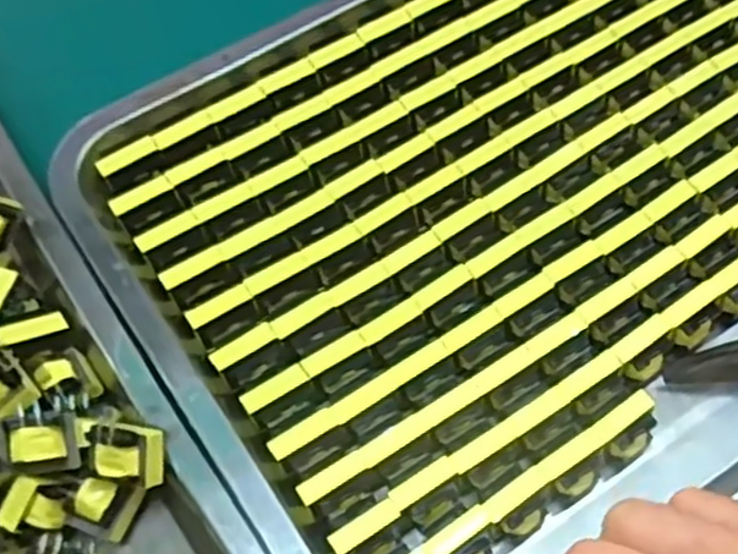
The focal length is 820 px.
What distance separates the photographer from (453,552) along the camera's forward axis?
25.8 cm

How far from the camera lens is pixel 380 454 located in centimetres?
28.1

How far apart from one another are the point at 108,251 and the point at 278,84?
0.325 ft

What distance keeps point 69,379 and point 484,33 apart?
226 mm

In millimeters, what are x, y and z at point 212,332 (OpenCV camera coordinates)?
(-56, 22, 317)

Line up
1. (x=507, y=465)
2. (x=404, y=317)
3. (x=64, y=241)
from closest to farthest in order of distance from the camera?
(x=507, y=465) < (x=404, y=317) < (x=64, y=241)

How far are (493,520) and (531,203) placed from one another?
0.133m

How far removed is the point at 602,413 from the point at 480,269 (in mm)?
74

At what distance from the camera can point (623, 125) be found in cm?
34.3

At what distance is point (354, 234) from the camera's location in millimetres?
332

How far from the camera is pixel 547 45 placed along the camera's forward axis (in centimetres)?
37.6

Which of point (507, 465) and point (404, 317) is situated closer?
point (507, 465)

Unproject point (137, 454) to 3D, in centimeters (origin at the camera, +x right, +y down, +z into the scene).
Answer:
(-7.5, 6.1, 28.2)

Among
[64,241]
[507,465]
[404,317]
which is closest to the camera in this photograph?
[507,465]

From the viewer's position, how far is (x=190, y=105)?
37.3cm

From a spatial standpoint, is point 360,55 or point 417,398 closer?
point 417,398

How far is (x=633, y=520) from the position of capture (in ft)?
0.678

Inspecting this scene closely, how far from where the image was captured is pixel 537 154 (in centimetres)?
34.5

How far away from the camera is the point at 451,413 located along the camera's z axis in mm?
288

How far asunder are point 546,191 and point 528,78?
0.056 m

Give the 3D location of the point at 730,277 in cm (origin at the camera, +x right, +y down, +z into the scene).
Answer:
(13.8, 0.0, 29.7)

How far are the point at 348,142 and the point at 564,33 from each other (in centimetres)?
11.3
